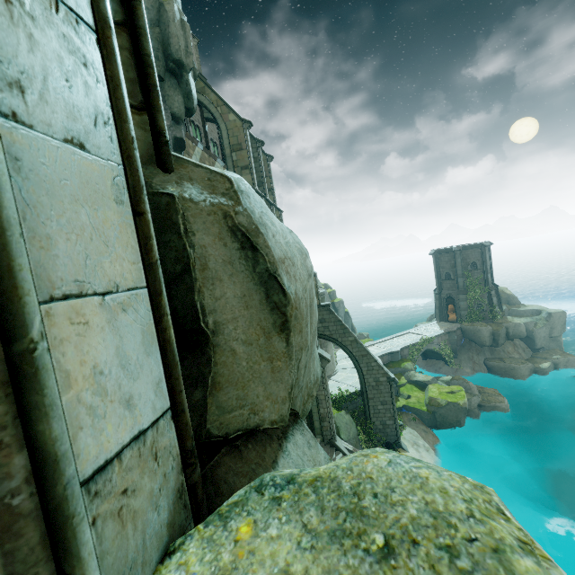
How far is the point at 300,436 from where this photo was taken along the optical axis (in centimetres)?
198

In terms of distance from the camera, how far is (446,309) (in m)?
38.7

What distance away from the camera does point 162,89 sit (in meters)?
18.5

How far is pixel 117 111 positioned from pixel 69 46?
7.9 inches

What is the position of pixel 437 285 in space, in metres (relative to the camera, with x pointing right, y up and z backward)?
(20.44, 0.31, -39.28)

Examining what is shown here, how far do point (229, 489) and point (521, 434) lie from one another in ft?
112

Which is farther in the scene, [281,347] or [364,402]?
[364,402]

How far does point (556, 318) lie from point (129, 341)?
4687 cm

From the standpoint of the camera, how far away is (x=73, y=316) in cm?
80

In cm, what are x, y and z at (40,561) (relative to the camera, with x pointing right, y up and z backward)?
(-55, -61, -64)

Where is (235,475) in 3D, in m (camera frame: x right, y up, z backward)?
(-0.26, -0.94, -1.44)

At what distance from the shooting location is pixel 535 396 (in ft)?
101

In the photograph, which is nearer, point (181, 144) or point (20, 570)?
point (20, 570)

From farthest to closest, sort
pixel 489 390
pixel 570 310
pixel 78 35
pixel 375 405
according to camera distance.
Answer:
pixel 570 310, pixel 489 390, pixel 375 405, pixel 78 35

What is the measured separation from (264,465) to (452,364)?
3930cm

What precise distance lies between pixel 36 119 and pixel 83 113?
194 millimetres

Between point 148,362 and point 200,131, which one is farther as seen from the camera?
point 200,131

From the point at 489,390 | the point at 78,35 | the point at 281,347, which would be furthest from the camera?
the point at 489,390

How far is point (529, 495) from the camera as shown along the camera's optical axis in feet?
66.2

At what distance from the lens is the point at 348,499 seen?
3.46 feet

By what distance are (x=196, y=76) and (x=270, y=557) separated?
25.9 m

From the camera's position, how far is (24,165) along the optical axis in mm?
729

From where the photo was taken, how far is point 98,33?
1050 mm
